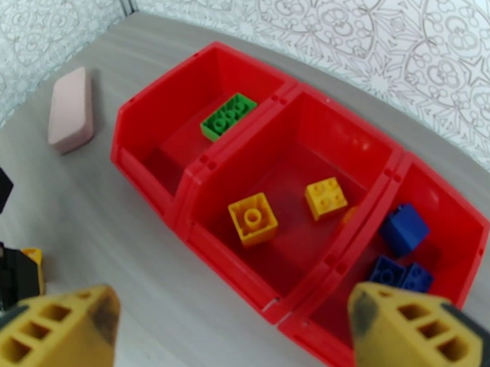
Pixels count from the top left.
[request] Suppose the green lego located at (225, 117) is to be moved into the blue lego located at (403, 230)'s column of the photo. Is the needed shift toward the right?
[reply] yes
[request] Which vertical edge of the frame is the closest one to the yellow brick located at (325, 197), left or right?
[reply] right
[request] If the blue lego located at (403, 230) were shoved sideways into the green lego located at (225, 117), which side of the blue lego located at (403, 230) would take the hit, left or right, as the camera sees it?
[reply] left
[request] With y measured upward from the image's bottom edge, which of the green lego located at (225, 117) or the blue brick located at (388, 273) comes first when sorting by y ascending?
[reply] the blue brick
